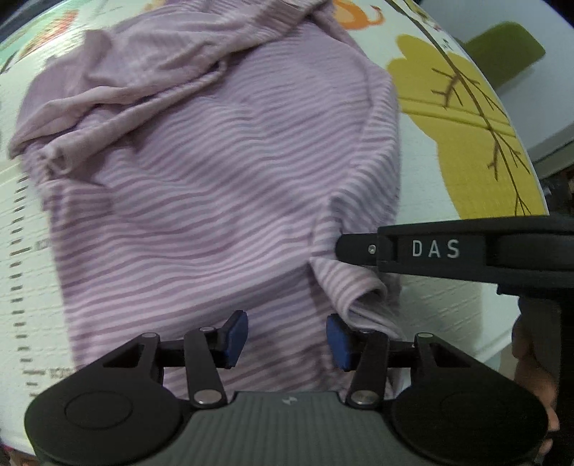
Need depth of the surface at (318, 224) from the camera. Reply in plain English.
The camera is separated from the surface at (318, 224) by 17.7 centimetres.
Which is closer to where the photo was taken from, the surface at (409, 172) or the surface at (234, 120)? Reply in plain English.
When the surface at (409, 172) and the surface at (234, 120) are compared by distance to the camera, the closer is the surface at (234, 120).
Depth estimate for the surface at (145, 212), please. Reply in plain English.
The surface at (145, 212) lies at roughly 16.2 centimetres from the camera.
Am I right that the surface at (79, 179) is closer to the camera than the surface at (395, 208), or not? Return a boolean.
true
